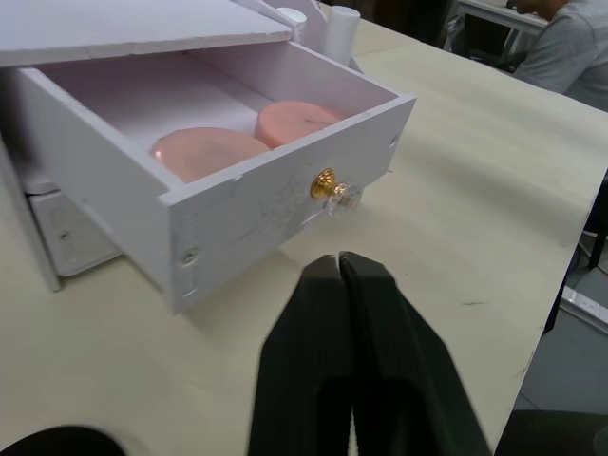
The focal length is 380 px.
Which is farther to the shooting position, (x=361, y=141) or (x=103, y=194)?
(x=361, y=141)

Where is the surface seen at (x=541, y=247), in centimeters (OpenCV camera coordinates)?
(19.3, 1.7, 30.0)

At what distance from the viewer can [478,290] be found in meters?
0.25

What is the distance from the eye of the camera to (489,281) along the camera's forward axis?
0.852 ft

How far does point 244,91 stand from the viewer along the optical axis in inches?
9.17

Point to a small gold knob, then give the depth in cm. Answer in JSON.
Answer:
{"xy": [325, 182], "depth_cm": 15.4}

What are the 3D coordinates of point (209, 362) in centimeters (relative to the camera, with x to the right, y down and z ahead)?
(-4.5, 6.6, 18.1)

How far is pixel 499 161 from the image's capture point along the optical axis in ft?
1.34

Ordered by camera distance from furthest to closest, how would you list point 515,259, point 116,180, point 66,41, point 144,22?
point 515,259, point 144,22, point 66,41, point 116,180

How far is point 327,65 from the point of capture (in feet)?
0.67

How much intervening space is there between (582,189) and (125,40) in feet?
1.44

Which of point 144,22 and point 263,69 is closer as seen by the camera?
point 144,22

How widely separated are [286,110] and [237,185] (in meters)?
0.10

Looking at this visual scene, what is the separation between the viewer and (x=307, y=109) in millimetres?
202

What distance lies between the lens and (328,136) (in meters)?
0.14

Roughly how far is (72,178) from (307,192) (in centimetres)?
8.8

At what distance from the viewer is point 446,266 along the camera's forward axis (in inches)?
10.41
